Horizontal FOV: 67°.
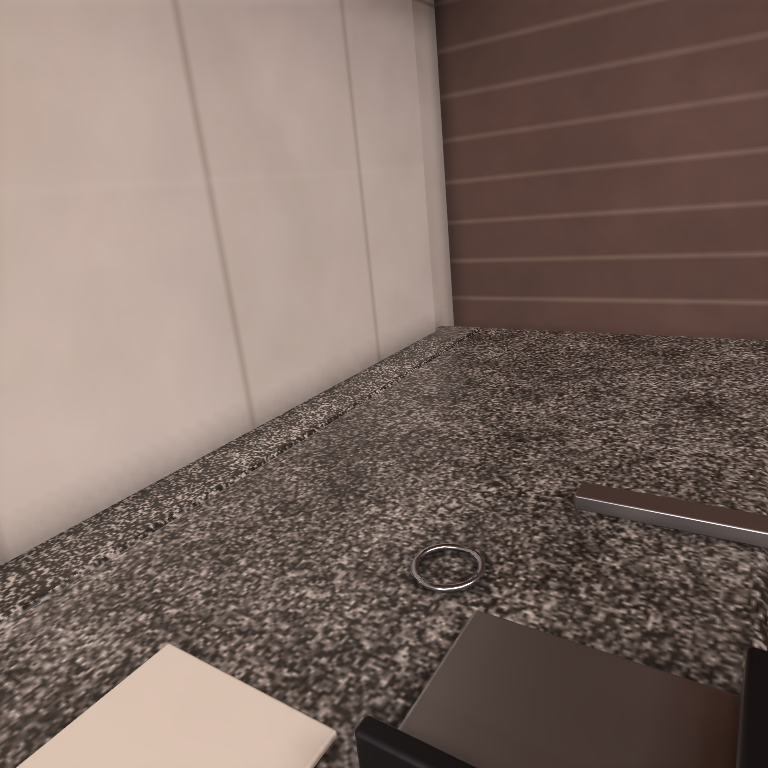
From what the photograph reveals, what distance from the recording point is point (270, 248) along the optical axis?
2.393ft

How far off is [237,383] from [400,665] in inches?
17.22

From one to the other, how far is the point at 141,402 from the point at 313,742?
1.316 feet

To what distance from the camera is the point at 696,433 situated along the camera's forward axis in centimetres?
60.0

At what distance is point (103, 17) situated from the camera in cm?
52.5

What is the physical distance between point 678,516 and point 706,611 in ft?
0.299

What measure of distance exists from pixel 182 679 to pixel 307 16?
766 millimetres

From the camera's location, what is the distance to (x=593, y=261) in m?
1.021

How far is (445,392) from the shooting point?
792 millimetres

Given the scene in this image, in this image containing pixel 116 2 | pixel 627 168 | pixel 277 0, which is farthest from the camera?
pixel 627 168

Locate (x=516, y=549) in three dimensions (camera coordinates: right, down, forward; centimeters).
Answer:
(10.2, 12.8, 44.5)

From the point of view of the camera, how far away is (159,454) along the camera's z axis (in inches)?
24.38

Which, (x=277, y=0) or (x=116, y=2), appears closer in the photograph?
(x=116, y=2)

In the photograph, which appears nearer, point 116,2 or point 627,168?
point 116,2

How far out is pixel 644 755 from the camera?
0.268 metres

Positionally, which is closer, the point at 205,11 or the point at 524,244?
the point at 205,11

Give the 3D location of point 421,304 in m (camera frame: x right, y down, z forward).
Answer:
(0.069, -0.147, 1.068)

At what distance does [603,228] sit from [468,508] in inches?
27.11

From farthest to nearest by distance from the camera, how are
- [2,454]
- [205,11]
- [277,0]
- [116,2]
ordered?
[277,0] → [205,11] → [116,2] → [2,454]

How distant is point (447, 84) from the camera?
1.059m

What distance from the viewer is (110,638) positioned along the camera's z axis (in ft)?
1.298

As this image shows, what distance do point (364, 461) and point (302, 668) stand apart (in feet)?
0.914

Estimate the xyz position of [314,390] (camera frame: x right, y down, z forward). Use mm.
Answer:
(-100, 9, 829)
